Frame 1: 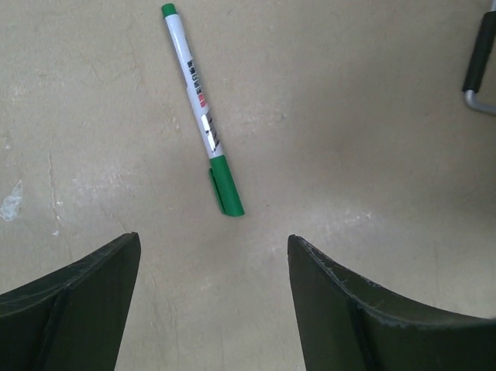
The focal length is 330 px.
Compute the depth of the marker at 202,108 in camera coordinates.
~21.3 centimeters
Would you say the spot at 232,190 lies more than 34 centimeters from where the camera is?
nope
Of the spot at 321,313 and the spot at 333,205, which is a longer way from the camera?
the spot at 333,205
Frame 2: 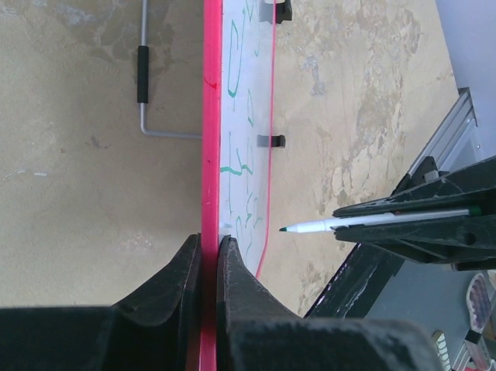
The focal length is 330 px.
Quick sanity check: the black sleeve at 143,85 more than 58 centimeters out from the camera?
nope
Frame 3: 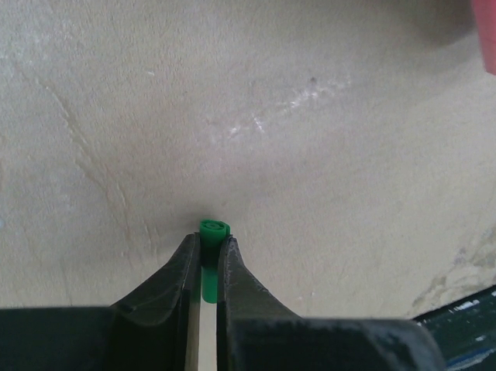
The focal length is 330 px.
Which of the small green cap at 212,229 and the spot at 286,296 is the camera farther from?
the spot at 286,296
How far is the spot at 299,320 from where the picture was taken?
~3.3 centimeters
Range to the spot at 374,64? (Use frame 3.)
~14.7 centimeters
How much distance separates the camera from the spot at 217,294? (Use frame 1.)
~23.3 centimeters
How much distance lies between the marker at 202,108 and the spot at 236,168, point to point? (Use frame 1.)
~4.6 centimeters
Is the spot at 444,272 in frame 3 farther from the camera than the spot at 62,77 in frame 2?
nope
